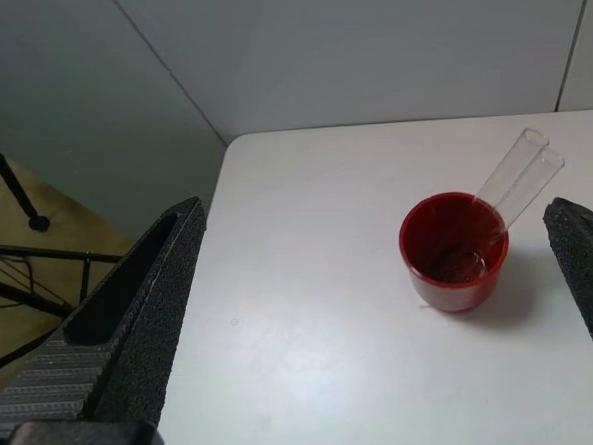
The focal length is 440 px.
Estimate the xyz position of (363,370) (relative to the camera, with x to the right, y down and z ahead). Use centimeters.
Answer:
(6.2, 13.6, 39.8)

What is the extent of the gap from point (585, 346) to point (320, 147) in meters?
0.353

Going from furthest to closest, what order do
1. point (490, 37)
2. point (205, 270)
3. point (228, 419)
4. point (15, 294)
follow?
point (15, 294) → point (205, 270) → point (228, 419) → point (490, 37)

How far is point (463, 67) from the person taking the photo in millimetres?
424

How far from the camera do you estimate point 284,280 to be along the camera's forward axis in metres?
0.471

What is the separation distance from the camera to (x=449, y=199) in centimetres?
35.2

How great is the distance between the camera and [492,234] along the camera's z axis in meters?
0.340

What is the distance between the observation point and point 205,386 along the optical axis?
0.442 meters

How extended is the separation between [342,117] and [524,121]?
20.7 centimetres

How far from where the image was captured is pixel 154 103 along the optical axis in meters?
0.562

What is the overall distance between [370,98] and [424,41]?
0.321ft

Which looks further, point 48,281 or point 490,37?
point 48,281

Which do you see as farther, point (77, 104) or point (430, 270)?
point (77, 104)

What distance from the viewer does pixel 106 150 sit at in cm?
69.7

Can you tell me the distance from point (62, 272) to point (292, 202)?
149.0 centimetres

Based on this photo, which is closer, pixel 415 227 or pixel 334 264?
pixel 415 227

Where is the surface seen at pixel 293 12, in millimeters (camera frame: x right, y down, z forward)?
(-1, -191, 401)

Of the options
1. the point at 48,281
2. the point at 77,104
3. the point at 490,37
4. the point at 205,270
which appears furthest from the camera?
the point at 48,281

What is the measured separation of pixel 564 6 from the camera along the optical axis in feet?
1.127

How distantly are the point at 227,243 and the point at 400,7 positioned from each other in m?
0.307

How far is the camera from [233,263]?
0.503 metres

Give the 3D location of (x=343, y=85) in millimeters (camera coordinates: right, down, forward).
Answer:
(52, -150, 478)

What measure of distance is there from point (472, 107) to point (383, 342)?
0.277 meters
